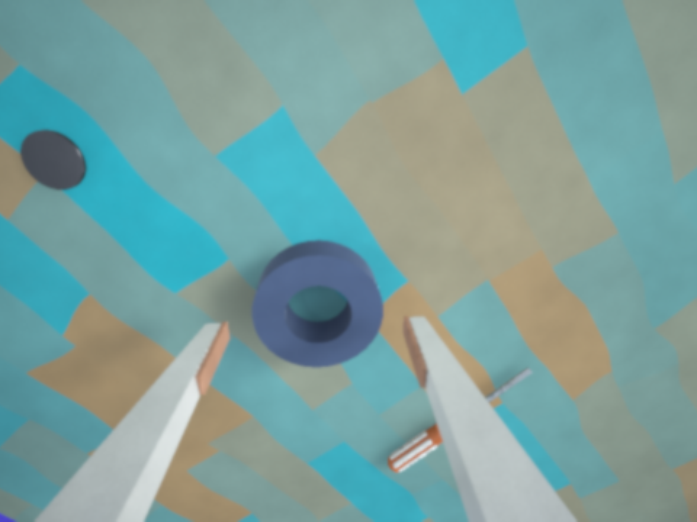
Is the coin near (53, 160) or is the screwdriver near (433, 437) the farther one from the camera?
Comparing how far the coin near (53, 160) and the screwdriver near (433, 437) are from the camera, the farther is the screwdriver.
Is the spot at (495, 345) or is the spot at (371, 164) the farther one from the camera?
Comparing how far the spot at (495, 345) and the spot at (371, 164) are from the camera, the farther is the spot at (495, 345).
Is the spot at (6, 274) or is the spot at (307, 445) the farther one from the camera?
Comparing how far the spot at (6, 274) and the spot at (307, 445) are from the camera, the farther is the spot at (307, 445).
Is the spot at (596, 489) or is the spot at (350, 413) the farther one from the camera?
Comparing how far the spot at (596, 489) and the spot at (350, 413) are from the camera, the farther is the spot at (596, 489).
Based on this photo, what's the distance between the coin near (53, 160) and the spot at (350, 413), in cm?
Taking depth into account, the coin near (53, 160) and the spot at (350, 413) are 20.2 cm apart.
